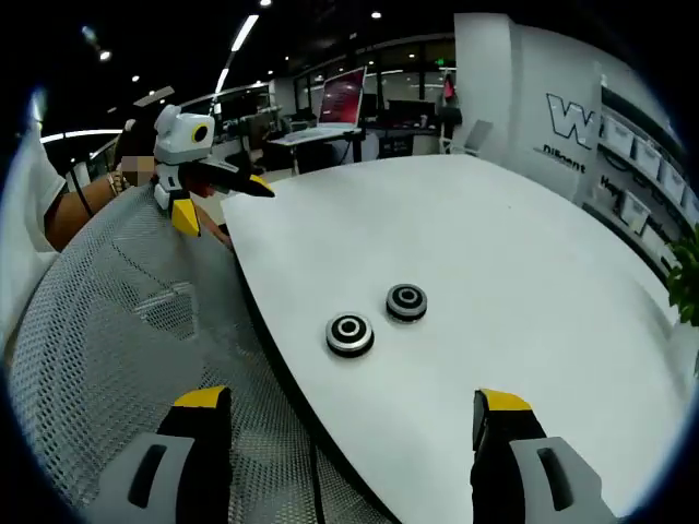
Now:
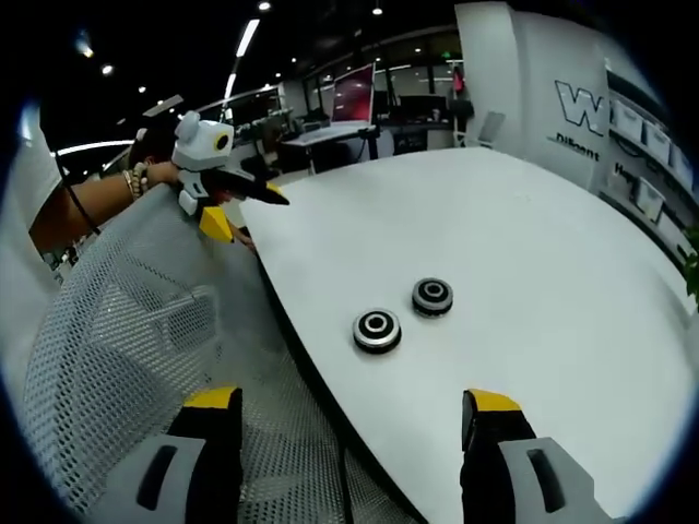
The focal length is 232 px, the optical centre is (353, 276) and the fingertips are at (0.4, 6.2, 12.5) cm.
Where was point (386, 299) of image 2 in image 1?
[359, 304]
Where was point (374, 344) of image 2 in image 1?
[346, 348]
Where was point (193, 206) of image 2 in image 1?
[166, 200]
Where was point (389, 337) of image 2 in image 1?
[361, 341]
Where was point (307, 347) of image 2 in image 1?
[280, 348]
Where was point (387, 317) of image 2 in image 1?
[359, 321]
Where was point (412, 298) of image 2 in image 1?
[386, 303]
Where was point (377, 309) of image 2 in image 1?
[350, 313]
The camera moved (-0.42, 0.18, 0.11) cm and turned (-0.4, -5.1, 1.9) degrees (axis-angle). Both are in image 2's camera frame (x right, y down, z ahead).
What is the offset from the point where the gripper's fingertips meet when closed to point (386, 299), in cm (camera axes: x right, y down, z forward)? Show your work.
Same point in image 1: (359, 304)
Lens distortion: small
Corrected for the turn = (359, 304) rotated by (0.4, 5.1, -1.9) degrees = (381, 302)
Shift in x = 381 - 386 = -5 px, too small to triangulate
Depth ≈ 24.5 cm
Right of the camera = (x - centre x) · depth / focal length = (386 - 353) · 24.5 / 232 = 3.5 cm
Down from the camera = (y - centre y) · depth / focal length = (299 - 276) · 24.5 / 232 = 2.4 cm
From the fingertips = (right, down, depth) - fingertips = (3.5, 2.4, 24.5) - (0.4, 6.2, 12.5) = (3.1, -3.8, 12.0) cm
Is that point where the fingertips would close? no
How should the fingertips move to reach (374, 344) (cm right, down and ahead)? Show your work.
Same point in image 1: (346, 348)
Lens distortion: small
Corrected for the turn = (346, 348) rotated by (0.4, 5.1, -1.9) degrees = (369, 346)
Shift in x = 369 - 374 = -5 px, too small to triangulate
Depth ≈ 19.1 cm
Right of the camera ≈ 1.8 cm
Down from the camera ≈ 5.8 cm
From the fingertips = (right, down, depth) - fingertips = (1.8, 5.8, 19.1) - (0.4, 6.2, 12.5) = (1.4, -0.4, 6.6) cm
Is that point where the fingertips would close? no
